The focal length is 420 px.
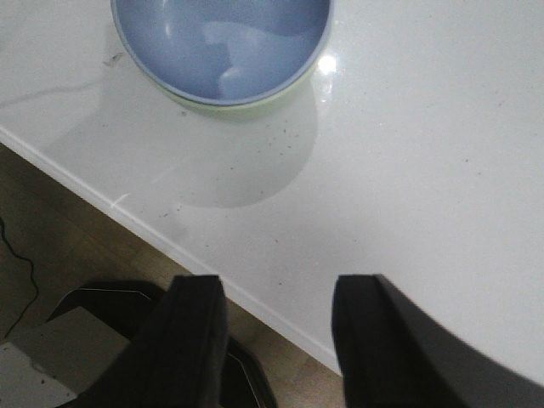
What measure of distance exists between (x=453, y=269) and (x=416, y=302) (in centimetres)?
3.4

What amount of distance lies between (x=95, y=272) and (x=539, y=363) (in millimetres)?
932

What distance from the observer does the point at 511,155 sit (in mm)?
302

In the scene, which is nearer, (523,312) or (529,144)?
(523,312)

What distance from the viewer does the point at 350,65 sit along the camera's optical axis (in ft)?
1.071

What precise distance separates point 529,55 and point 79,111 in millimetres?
348

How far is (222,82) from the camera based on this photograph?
0.325 m

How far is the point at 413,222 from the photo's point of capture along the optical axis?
0.292 metres

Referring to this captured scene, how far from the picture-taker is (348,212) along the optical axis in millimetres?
295

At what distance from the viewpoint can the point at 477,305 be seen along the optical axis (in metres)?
0.275

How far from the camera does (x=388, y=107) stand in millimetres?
316

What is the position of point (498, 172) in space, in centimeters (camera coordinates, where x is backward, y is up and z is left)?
(-29.9, 1.5, -16.2)

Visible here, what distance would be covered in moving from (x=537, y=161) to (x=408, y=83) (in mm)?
106

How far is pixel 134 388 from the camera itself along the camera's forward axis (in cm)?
7.5

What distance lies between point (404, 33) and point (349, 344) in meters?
0.302

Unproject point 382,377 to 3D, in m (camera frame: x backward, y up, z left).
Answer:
(-0.079, -0.034, -0.021)

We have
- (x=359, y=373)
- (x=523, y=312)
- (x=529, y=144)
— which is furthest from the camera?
(x=529, y=144)

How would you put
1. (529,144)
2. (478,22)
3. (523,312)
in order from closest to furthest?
(523,312) < (529,144) < (478,22)

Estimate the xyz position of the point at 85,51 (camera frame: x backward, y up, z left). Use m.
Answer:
(-0.338, 0.114, 0.147)

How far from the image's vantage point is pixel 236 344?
972 millimetres

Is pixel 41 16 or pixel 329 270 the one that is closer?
pixel 329 270

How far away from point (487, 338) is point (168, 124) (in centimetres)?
26.4

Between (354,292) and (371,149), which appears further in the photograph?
(371,149)
